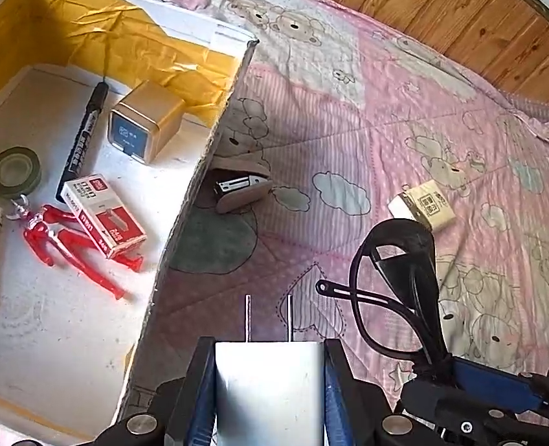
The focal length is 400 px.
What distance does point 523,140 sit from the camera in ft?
2.204

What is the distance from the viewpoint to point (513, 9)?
21.21 inches

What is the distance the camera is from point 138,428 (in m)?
0.075

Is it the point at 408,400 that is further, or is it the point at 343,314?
the point at 343,314

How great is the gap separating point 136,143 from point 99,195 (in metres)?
0.061

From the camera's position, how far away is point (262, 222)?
357 mm

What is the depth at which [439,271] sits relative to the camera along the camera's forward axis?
0.400 m

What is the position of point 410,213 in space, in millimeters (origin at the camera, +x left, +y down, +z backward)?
(-142, -11, -402)

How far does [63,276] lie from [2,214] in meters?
0.078

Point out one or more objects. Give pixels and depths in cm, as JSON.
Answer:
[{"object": "pink cartoon quilt", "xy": [398, 119], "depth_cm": 51.8}, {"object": "white plug adapter", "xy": [269, 409], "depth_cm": 10.5}, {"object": "open cardboard box", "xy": [198, 169], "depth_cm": 20.7}, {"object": "stapler", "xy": [240, 188], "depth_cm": 34.6}]

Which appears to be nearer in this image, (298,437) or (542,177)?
(298,437)

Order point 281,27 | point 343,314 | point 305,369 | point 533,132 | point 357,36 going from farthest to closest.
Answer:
point 533,132 > point 357,36 > point 281,27 > point 343,314 > point 305,369

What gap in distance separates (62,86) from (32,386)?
0.923 ft

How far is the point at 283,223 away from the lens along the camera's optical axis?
0.364 m

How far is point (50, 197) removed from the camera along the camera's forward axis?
0.293 metres

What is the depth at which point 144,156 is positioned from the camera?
1.089ft

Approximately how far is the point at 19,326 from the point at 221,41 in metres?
0.270

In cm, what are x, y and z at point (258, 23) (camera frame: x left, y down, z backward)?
(2.1, -28.3, -51.4)
